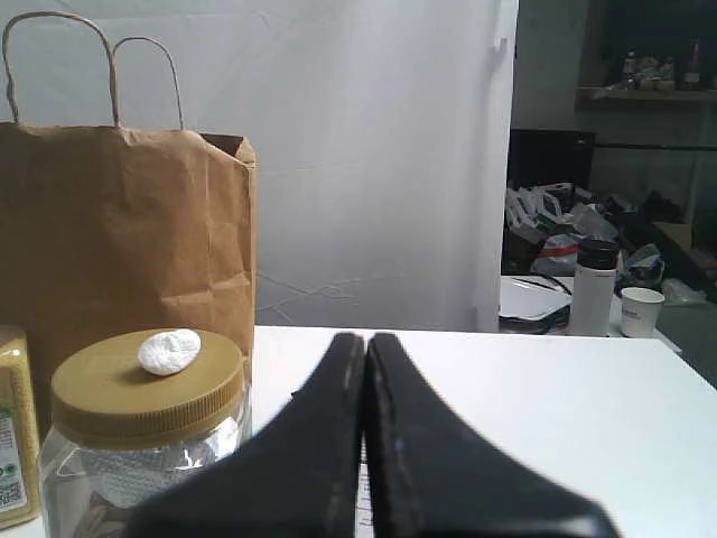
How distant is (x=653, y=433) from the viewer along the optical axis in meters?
0.52

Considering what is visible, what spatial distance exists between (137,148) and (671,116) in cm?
374.2

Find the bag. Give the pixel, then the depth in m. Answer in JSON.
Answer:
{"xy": [127, 240], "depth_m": 0.423}

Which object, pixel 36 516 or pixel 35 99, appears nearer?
pixel 36 516

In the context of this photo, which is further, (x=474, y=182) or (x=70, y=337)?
(x=474, y=182)

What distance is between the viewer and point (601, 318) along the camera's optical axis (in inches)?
40.69

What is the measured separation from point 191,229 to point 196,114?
496 millimetres

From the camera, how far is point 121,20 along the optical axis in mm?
842

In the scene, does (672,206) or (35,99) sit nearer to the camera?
(35,99)

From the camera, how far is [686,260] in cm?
303.9

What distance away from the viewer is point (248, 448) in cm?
7.1

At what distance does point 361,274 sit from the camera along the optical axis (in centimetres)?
95.2

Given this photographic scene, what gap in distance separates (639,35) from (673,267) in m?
1.38

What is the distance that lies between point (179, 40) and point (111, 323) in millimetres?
567

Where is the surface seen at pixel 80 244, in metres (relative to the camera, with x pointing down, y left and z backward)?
(-0.001, 0.208, -0.416)

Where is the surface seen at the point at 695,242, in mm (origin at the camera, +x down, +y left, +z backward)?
(-24, -2089, -3454)

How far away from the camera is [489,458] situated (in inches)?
2.70

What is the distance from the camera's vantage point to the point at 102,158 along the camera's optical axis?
409mm
